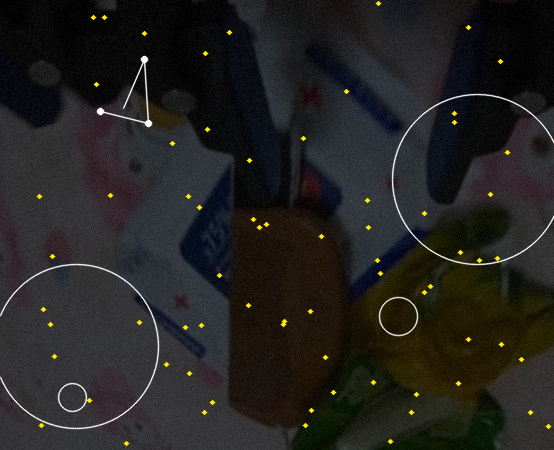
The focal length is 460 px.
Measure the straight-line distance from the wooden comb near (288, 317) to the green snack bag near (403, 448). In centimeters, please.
~7.6 cm
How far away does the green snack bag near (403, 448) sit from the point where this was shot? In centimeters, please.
~17.5 cm
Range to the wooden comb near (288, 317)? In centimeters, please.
~18.0 cm
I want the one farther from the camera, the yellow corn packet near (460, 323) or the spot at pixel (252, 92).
The yellow corn packet near (460, 323)
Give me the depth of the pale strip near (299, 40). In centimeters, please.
~15.8 cm
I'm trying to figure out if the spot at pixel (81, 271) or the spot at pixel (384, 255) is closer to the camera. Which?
The spot at pixel (384, 255)
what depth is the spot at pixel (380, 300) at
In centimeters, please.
~17.0 cm
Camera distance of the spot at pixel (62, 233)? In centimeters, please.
~26.1 cm
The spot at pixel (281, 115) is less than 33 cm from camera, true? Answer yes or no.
Yes
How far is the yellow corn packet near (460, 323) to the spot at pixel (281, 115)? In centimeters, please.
~10.0 cm
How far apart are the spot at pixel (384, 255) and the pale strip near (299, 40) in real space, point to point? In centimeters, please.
~8.5 cm
